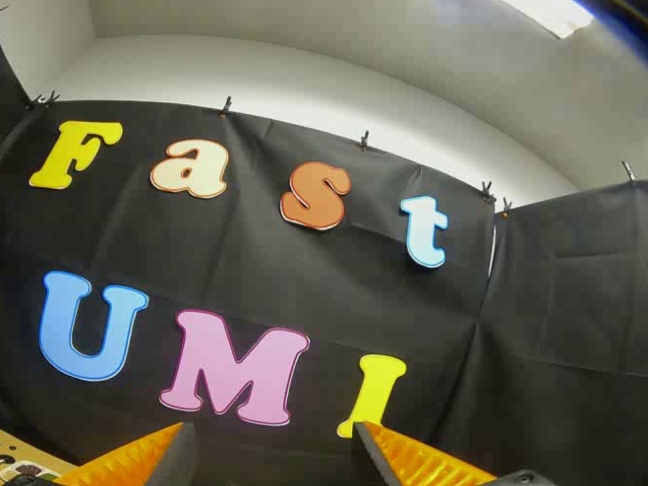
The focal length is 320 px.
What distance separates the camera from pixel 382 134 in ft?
5.87

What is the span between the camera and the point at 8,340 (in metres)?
0.55

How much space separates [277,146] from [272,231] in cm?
33.9

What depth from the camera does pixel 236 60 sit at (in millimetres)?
1688

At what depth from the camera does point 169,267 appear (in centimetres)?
77.4

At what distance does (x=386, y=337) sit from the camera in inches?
35.33

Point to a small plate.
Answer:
(28,467)

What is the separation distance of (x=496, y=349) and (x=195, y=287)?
977 millimetres

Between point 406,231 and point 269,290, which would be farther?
point 406,231

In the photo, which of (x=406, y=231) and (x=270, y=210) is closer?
(x=270, y=210)

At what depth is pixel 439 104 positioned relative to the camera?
6.897 feet

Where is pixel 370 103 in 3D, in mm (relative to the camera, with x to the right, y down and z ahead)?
(315, -1021, 1866)

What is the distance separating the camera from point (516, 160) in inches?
87.09

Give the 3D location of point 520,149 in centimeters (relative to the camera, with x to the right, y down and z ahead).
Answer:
(170.7, -100.6, 230.8)

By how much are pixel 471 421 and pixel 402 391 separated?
1.010 feet

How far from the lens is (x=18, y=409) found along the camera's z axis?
1.612 feet

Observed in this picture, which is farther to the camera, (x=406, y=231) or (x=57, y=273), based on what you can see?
(x=406, y=231)

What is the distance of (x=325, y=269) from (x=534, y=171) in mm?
2421
